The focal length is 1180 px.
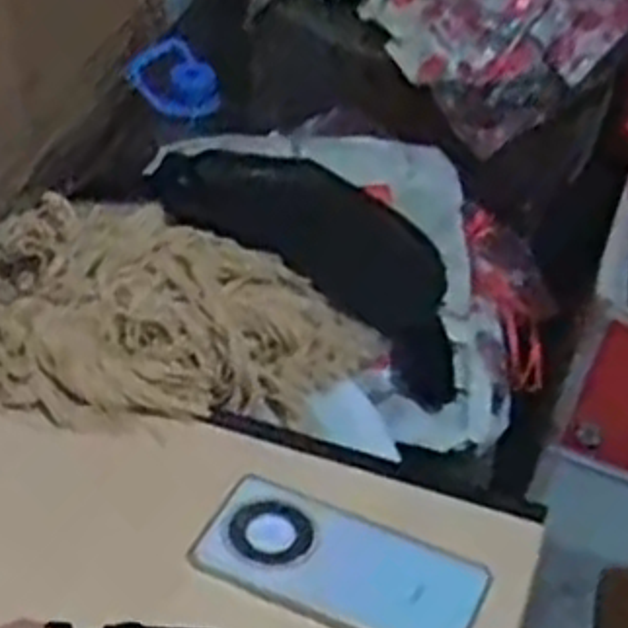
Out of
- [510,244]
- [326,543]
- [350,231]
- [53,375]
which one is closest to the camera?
[326,543]

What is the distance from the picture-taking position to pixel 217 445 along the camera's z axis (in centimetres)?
75.6

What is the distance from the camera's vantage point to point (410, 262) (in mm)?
1093

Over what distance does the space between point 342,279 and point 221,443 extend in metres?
0.379

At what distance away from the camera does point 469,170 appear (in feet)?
4.394

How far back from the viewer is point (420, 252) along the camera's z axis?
1.108 metres

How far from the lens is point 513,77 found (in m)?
1.324

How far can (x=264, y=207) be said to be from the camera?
1.132 metres

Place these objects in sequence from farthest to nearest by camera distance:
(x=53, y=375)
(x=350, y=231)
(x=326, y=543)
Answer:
(x=350, y=231) > (x=53, y=375) > (x=326, y=543)

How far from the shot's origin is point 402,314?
1.072 meters

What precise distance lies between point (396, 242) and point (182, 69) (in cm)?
47.6

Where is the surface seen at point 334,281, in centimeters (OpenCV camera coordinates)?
(1.9, -3.0, 111.4)

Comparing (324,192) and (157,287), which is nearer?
(157,287)

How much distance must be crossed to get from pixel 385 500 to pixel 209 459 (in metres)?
0.118

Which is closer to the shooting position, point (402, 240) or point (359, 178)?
point (402, 240)

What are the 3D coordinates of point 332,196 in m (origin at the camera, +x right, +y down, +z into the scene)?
(0.017, -0.110, 1.124)

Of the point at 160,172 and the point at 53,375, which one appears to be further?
the point at 160,172

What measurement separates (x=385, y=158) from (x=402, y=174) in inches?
1.14

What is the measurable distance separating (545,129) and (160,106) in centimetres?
45.1

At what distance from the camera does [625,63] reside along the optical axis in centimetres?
130.8

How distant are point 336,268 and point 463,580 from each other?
0.484 m

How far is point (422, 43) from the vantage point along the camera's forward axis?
1.329 meters

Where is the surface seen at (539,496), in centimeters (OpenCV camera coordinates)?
(25.3, 20.5, 132.4)
